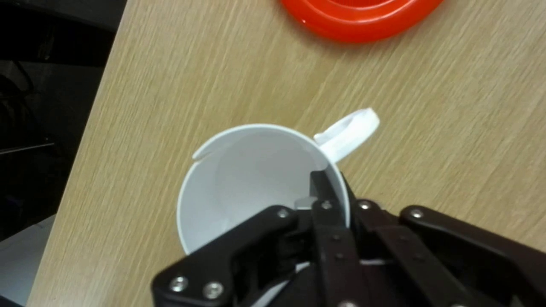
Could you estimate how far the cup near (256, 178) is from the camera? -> It's 197 millimeters away.
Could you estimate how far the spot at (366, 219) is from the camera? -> It's 118 millimeters away.
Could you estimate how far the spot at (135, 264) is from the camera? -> It's 290 millimeters away.
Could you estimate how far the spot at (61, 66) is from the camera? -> It's 1005 millimeters away.
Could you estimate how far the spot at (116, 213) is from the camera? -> It's 280 millimeters away.
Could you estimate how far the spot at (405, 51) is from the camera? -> It's 223 millimeters away.
